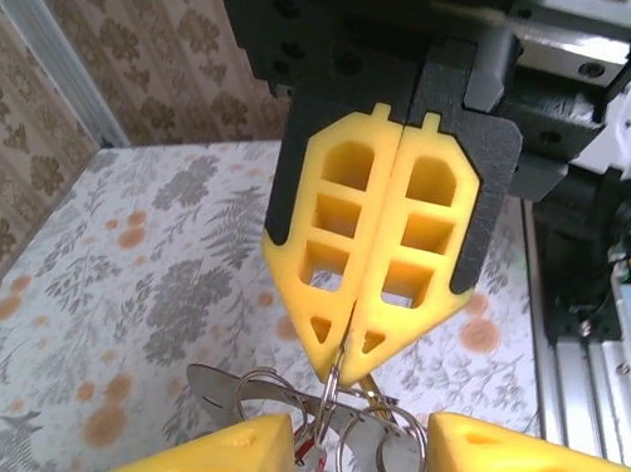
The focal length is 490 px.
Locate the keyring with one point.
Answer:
[329, 396]

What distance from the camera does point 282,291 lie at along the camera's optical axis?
11.4 centimetres

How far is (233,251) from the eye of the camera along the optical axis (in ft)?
2.150

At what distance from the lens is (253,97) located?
0.837 m

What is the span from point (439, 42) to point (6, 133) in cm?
84.0

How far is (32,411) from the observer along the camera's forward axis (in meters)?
0.553

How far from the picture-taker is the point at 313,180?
4.43 inches

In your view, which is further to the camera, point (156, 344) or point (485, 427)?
point (156, 344)

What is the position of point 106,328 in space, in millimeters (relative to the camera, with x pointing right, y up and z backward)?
(-255, -113, -613)

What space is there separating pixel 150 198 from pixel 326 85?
71.0 cm

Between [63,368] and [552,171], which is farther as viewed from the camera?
[63,368]

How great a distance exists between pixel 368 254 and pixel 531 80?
0.069m

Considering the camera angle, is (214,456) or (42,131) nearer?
(214,456)

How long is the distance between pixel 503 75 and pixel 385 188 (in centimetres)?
3.6

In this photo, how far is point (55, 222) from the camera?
2.578 feet

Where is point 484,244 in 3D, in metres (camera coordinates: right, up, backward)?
(0.038, -0.002, -0.106)

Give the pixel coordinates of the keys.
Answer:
(218, 387)

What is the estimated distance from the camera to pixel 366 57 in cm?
11.3

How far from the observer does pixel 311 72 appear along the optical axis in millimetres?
139
